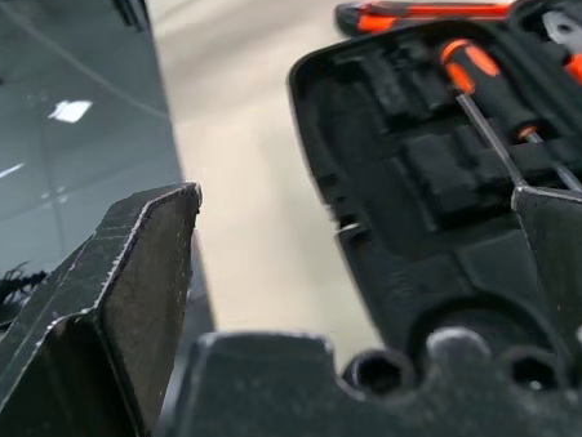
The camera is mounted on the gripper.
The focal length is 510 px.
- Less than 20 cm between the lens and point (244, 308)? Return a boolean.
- false
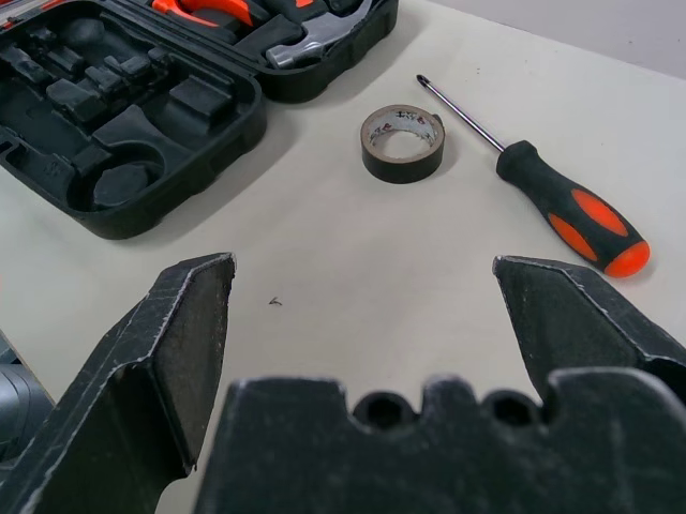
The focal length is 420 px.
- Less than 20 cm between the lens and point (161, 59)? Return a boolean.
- false
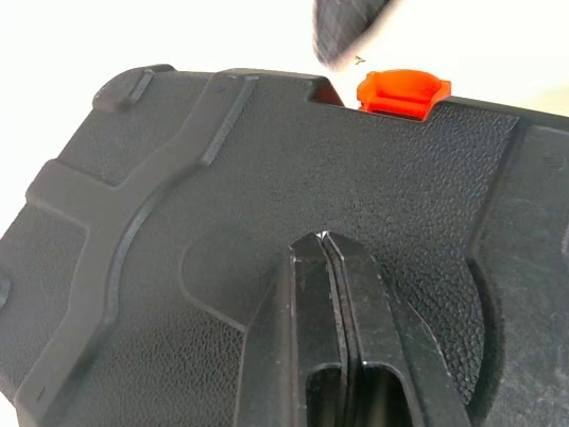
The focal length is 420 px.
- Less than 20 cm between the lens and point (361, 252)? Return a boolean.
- true
